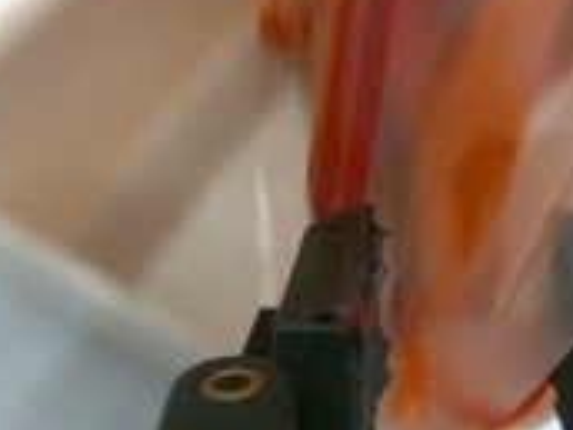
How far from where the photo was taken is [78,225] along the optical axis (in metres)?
0.193

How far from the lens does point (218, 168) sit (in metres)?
0.205

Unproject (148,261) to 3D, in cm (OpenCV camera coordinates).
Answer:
(-3.4, 1.2, 19.0)

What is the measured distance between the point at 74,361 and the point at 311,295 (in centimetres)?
11.0

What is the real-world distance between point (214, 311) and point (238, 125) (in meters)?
0.057

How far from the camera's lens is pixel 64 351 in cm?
17.8

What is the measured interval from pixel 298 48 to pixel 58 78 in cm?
8.2

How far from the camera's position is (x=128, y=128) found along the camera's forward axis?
19.6cm

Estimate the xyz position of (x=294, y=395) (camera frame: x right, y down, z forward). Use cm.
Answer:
(0.1, 1.8, 7.2)

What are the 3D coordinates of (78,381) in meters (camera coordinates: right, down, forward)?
(-0.047, 0.039, 0.174)

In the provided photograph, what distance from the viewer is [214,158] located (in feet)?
0.678

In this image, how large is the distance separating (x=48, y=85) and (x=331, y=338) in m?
0.107

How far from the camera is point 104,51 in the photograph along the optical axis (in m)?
0.171

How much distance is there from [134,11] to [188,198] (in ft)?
0.164

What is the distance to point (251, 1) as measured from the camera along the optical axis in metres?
0.224

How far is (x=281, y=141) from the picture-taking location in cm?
21.0

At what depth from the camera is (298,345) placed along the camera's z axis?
75 millimetres
